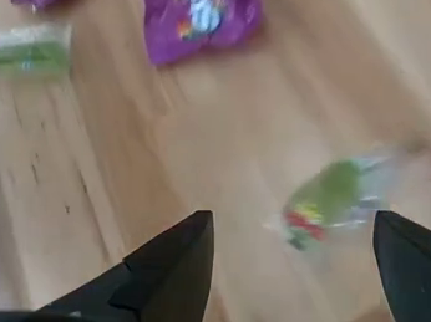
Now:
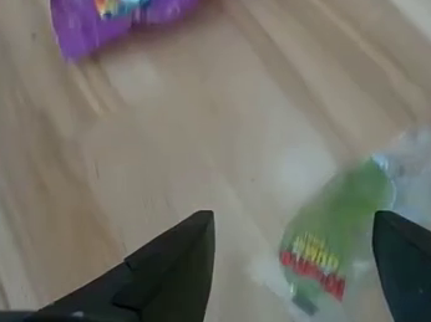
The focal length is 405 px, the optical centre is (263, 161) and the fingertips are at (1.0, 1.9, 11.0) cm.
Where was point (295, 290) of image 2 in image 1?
[292, 234]
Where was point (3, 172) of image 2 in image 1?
[100, 139]
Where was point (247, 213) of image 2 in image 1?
[266, 184]
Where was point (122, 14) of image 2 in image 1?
[195, 38]
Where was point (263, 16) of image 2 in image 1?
[292, 48]
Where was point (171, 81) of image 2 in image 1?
[224, 89]
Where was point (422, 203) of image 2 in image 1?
[384, 190]
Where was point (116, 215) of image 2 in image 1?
[176, 177]
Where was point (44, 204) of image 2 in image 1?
[127, 165]
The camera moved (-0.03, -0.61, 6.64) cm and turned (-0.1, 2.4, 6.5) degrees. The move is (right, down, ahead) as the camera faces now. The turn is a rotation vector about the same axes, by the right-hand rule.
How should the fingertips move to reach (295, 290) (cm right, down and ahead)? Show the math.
In image 1: (292, 234)
Lens distortion: small
With the camera's turn undone = (292, 234) rotated by (0.1, -2.4, -6.5) degrees = (283, 230)
Disparity in y = 230 - 290 = -60 px
Pixels from centre = 230 - 161 = 69 px
Depth = (focal length * move down - pixels from centre * move ahead) / disparity = (405 * (-0.61) - 69 * 6.64) / (-60) = (-247.05 - 458.16) / (-60) = -705.21 / (-60) = 11.8 cm
Right of the camera = (x - centre x) * depth / focal length = (295 - 263) * 11.8 / 405 = 0.9 cm
Down from the camera = (y - centre y) * depth / focal length = (290 - 161) * 11.8 / 405 = 3.8 cm
From the fingertips = (right, down, depth) - fingertips = (0.9, 3.8, 11.8) - (1.0, 1.9, 11.0) = (-0.1, 1.9, 0.8) cm
Would closing now pinch that exact spot? no
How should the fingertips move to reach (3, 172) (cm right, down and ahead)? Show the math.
In image 1: (100, 139)
Lens distortion: small
With the camera's turn undone = (100, 139) rotated by (0.1, -2.4, -6.5) degrees = (78, 158)
Disparity in x = 78 - 3 = 75 px
Pixels from centre = 78 - 263 = -185 px
Depth = (focal length * move right - pixels from centre * move ahead) / disparity = (405 * (-0.03) - (-185) * 6.64) / 75 = (-12.15 - (-1228.4)) / 75 = 1216.25 / 75 = 16.2 cm
Right of the camera = (x - centre x) * depth / focal length = (3 - 263) * 16.2 / 405 = -10.4 cm
Down from the camera = (y - centre y) * depth / focal length = (172 - 161) * 16.2 / 405 = 0.4 cm
From the fingertips = (right, down, depth) - fingertips = (-10.4, 0.4, 16.2) - (1.0, 1.9, 11.0) = (-11.4, -1.5, 5.2) cm
Would closing now pinch that exact spot? no
